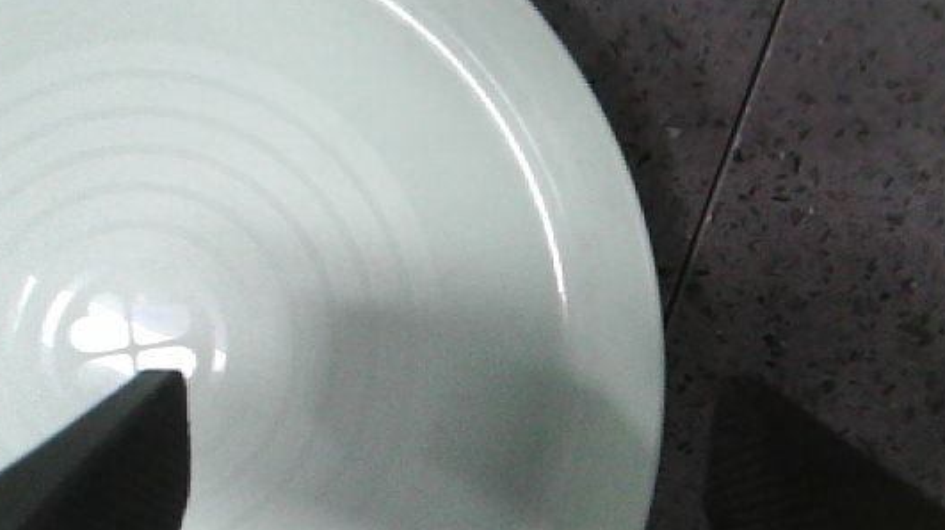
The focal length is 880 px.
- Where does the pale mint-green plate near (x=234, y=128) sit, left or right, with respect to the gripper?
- left
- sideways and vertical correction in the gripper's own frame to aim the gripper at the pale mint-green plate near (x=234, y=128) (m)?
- left 0.041 m and up 0.026 m
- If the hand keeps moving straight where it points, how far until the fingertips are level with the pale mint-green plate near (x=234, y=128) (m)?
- 0.064 m
